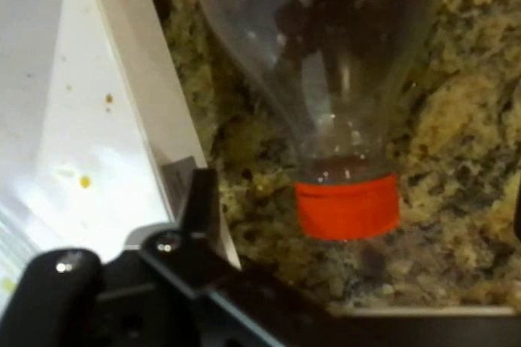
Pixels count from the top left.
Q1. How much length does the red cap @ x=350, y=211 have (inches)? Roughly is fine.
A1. 1 in

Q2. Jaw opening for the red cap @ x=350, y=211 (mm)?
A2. 15 mm

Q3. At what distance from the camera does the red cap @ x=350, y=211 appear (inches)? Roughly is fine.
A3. 6 in

